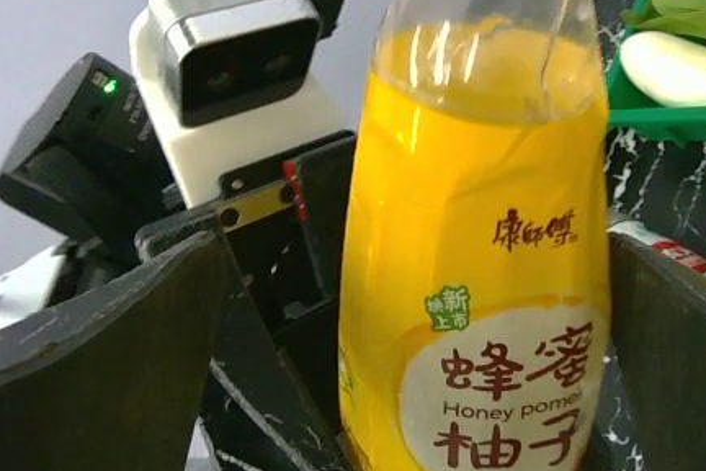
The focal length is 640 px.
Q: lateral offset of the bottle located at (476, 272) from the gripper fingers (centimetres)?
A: right: 1
